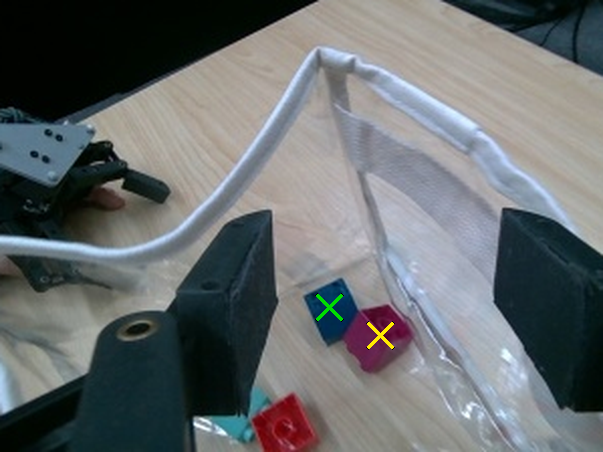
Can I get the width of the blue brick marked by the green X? 2.9cm
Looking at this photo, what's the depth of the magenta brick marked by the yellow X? 28.7cm
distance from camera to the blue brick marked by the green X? 30.5cm
